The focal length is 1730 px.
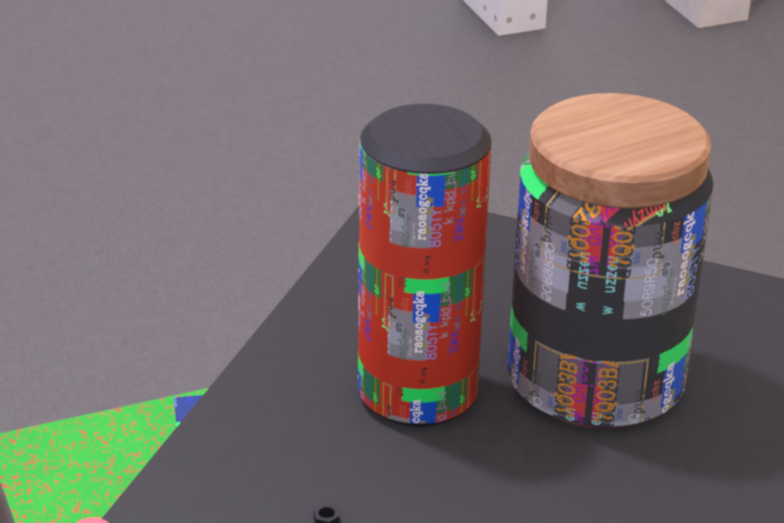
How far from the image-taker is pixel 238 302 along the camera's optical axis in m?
2.494

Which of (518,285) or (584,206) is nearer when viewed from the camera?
(584,206)

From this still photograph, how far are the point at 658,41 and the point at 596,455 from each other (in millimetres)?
2584

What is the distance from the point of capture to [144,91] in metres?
3.032

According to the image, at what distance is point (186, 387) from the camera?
91.49 inches

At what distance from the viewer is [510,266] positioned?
855mm

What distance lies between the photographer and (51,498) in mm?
1191

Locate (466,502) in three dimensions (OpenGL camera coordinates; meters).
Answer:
(0.031, -0.099, -0.707)

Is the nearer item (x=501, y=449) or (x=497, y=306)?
(x=501, y=449)

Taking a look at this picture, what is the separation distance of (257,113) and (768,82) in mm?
918

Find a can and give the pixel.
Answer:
(421, 261)

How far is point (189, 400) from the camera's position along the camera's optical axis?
1.241m

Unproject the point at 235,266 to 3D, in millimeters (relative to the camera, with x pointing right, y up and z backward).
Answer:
(-233, -8, -2572)

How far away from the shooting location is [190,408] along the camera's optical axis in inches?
48.53

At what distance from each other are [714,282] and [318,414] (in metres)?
0.219

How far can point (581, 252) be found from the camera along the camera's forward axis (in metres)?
0.697

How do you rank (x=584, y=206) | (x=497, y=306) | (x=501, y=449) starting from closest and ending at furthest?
(x=584, y=206) → (x=501, y=449) → (x=497, y=306)

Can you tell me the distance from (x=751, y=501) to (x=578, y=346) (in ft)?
0.312
